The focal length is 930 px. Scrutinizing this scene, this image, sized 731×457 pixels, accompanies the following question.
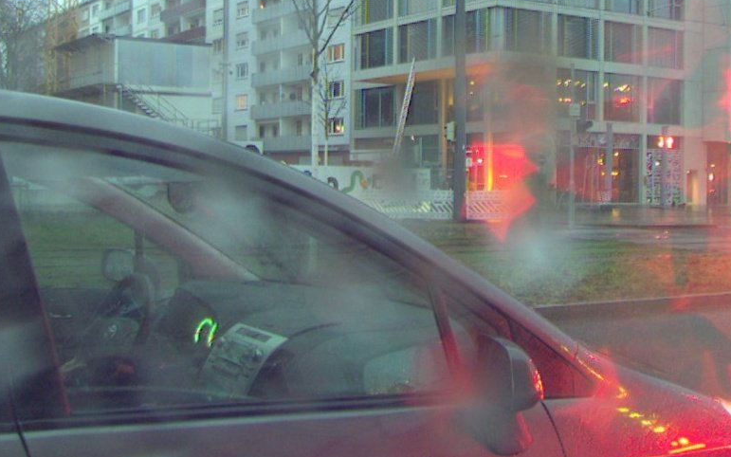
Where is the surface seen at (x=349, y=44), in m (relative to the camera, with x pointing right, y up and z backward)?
(-1.46, 14.08, -74.02)

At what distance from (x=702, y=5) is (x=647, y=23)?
5.21 m

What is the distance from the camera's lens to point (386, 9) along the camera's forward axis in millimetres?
63637

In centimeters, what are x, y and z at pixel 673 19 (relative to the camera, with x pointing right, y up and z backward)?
(2064, 1375, -6591)

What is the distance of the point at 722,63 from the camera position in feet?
217

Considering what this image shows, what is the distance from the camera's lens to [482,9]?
56398mm

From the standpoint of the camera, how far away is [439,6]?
59.3m

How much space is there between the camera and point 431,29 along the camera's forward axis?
59.8 m

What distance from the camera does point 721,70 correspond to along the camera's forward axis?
66.4 metres

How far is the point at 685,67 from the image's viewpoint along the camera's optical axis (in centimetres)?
6687

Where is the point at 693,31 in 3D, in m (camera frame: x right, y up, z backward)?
(22.31, 13.10, -67.07)

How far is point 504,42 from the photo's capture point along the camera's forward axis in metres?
56.6

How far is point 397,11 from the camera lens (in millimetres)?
62510
